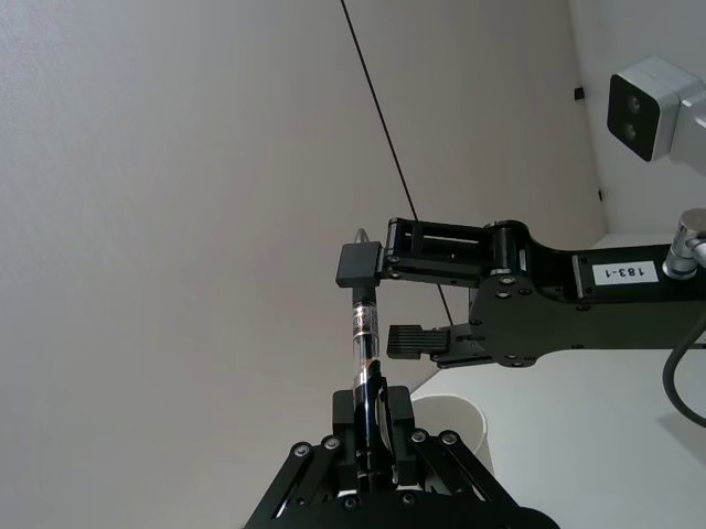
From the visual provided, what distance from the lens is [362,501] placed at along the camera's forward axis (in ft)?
0.369

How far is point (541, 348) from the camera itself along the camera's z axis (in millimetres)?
208

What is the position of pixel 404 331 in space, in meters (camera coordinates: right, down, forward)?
(0.028, 0.041, 0.244)

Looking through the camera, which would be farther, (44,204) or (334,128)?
(334,128)

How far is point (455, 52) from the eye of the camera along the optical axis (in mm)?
563

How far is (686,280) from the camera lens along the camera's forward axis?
0.165 metres

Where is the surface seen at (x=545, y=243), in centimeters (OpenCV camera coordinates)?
(30.3, -2.4, 69.0)

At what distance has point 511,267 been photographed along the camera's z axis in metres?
0.165

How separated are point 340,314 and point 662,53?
1.921 feet

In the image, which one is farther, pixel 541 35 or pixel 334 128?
pixel 541 35

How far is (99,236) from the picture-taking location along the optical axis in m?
0.361

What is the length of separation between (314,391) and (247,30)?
378mm

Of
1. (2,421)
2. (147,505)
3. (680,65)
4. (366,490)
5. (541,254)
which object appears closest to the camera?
(366,490)

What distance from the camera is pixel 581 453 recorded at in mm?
404

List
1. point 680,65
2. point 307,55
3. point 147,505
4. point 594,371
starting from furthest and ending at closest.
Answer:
point 680,65 → point 594,371 → point 307,55 → point 147,505

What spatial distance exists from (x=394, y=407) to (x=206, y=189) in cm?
31.4

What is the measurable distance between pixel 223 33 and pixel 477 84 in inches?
13.56

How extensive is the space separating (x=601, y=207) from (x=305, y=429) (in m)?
0.644

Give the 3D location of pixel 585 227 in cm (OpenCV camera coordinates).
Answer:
(40.0, -5.3, 75.1)

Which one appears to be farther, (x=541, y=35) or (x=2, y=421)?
(x=541, y=35)

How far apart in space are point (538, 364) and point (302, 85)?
0.426 m

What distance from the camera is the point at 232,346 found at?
42.7 centimetres

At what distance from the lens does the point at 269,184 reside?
0.439m
